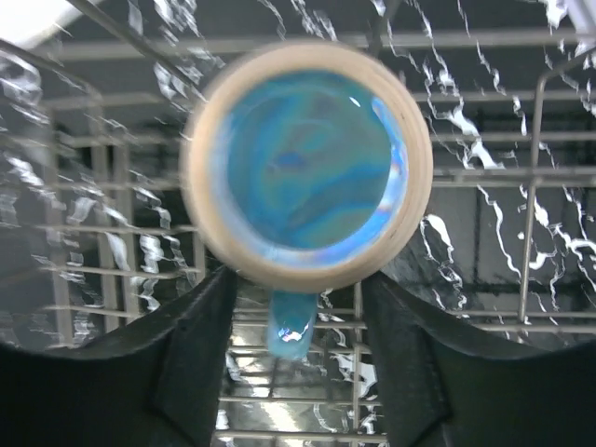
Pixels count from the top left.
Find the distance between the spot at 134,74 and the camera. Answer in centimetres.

27.9

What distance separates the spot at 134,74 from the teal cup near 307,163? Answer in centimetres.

22.0

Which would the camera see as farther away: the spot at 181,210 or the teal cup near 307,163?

spot at 181,210

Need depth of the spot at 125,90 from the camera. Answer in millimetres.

281

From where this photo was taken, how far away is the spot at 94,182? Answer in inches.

11.4

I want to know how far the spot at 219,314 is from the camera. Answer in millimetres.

122

